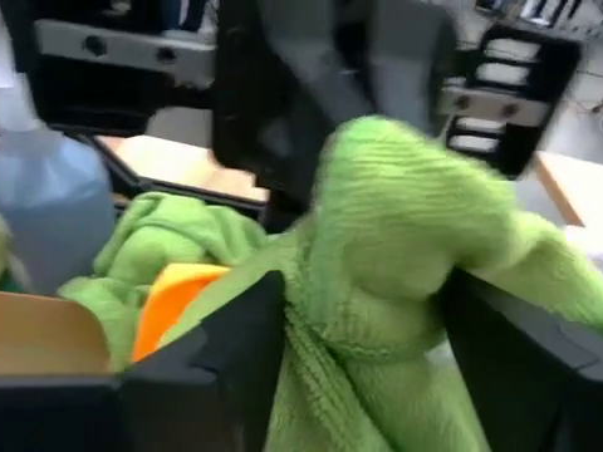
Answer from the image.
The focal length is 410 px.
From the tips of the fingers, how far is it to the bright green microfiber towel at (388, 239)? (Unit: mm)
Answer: 32
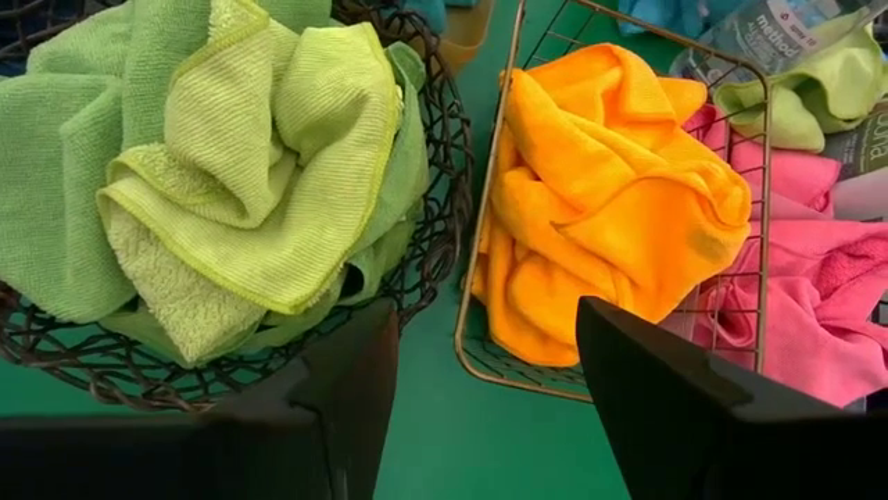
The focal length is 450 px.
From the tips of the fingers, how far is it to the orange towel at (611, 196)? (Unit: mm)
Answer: 216
